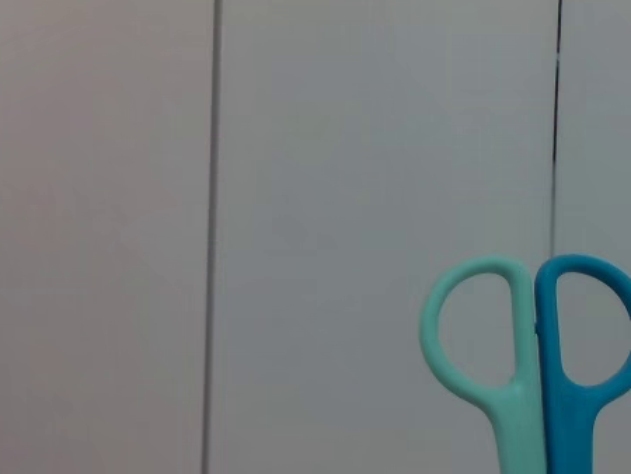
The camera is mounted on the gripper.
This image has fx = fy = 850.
[INFO] range to point [338, 408]: 59.9 cm.
[INFO] point [327, 240] distance to camera: 61.3 cm.
[INFO] depth reading for point [302, 373]: 60.5 cm.
[INFO] point [401, 225] depth value: 61.2 cm.
[INFO] point [0, 370] camera range: 62.4 cm.
[INFO] camera range to point [124, 75]: 62.6 cm.
[INFO] dist point [401, 225] to point [338, 408]: 13.9 cm.
[INFO] 3D distance between point [302, 373] and point [0, 370]: 21.7 cm.
